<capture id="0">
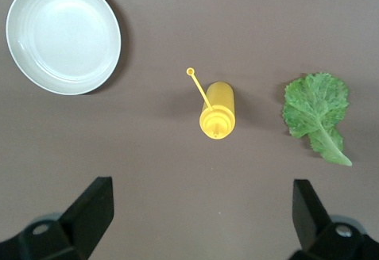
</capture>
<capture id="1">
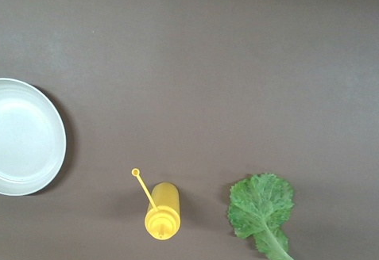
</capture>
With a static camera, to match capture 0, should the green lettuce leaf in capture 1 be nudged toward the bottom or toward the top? Toward the top.
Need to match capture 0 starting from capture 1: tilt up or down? Down.
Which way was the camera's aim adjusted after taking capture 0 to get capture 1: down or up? Up.
